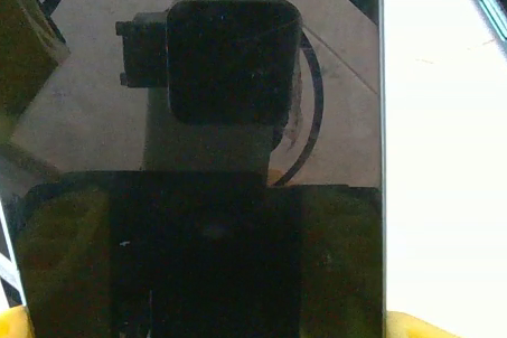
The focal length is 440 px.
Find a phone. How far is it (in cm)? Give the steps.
Location: (180, 103)
Endpoints: (0, 194), (382, 180)
Span in the image = sqrt((382 - 0)^2 + (194 - 180)^2) = 382 px
Physical span: about 6.9 cm
Distance = focal length * physical span / span in the image = 440 * 6.9 / 382 = 7.9 cm
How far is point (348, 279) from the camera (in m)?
0.083
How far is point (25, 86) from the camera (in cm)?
7.4
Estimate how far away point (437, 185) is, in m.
0.163
